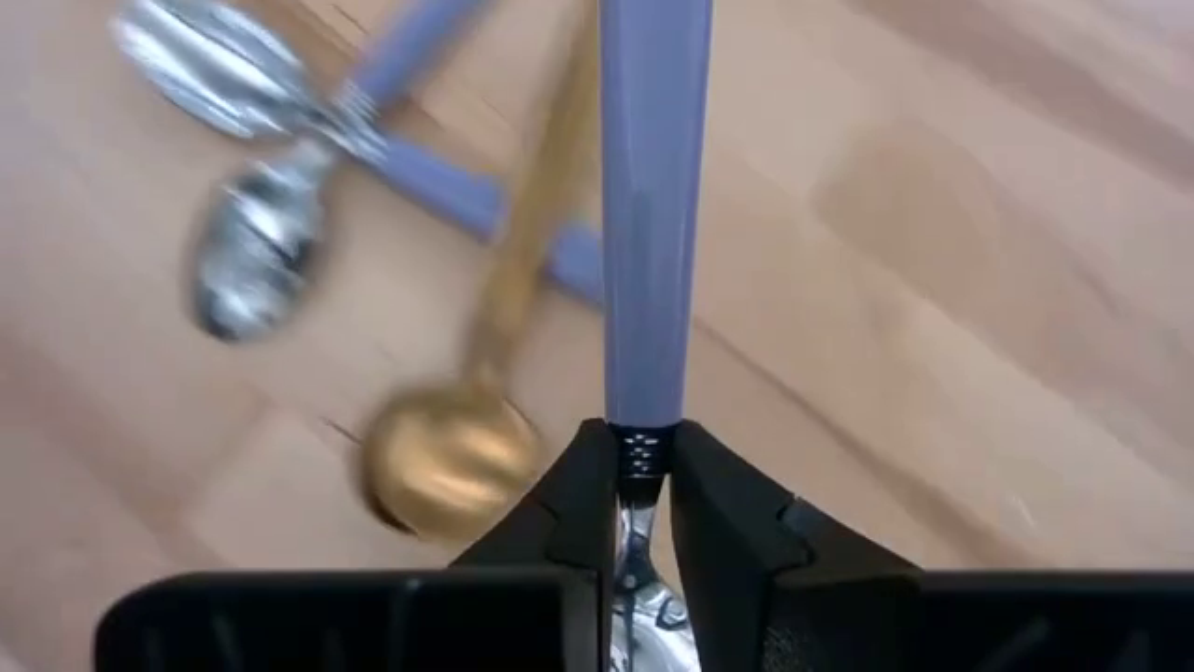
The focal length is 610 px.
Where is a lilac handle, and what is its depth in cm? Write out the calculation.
Location: (653, 208)
Opposite edges: (603, 213), (696, 213)
Size in the image = 696 - 603 = 93 px
True size ~ 1.3 cm
Distance from the camera = focal length * true size / size in the image = 610 * 1.3 / 93 = 8.5 cm
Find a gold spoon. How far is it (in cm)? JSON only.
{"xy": [450, 448], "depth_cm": 14.7}
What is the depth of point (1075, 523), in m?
0.164
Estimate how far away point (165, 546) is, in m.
0.162
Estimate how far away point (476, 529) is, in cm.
14.6
